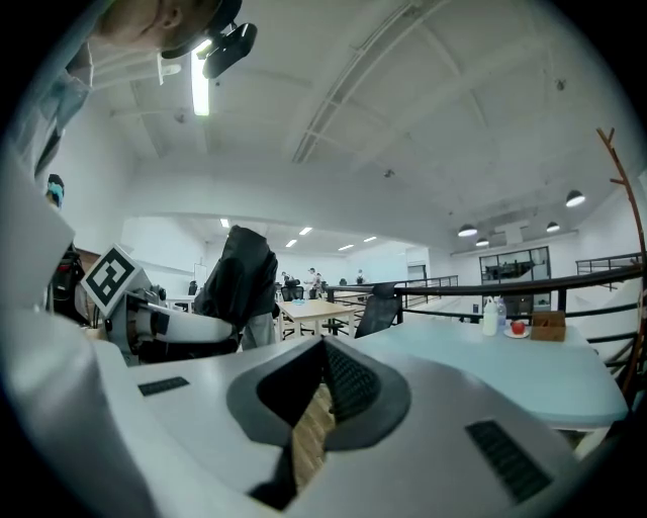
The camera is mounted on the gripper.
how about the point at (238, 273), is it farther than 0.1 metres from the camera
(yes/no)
Yes.

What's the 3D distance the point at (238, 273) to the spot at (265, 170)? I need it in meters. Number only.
2.95

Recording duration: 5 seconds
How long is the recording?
5 seconds

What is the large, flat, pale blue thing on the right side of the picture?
It is a table.

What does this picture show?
A fisheye view of a bright, white-walled indoor space with tables, office chairs and a dark railing, with grey robot or gripper hardware in the foreground.

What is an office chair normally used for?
Sitting on

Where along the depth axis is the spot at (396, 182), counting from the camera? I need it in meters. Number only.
3.40

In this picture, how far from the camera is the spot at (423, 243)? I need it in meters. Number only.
4.35

